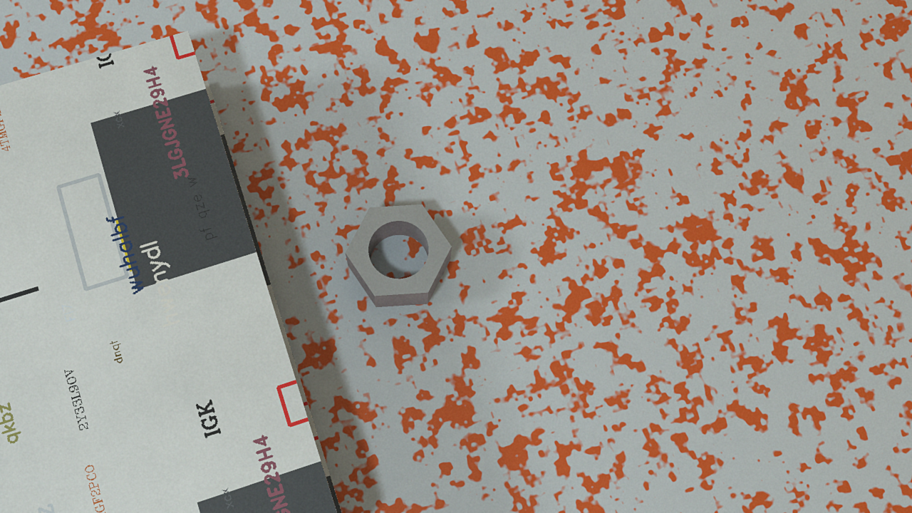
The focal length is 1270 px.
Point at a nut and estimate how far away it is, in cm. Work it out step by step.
Pixel: (388, 226)
Opposite edges: (346, 258), (450, 252)
Size in the image = sqrt((450 - 346)^2 + (258 - 252)^2) = 104 px
True size: about 2.9 cm
Distance from the camera = focal length * true size / size in the image = 1270 * 2.9 / 104 = 35.4 cm
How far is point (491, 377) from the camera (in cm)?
35.8
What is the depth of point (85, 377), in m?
0.32
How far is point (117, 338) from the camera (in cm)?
32.3
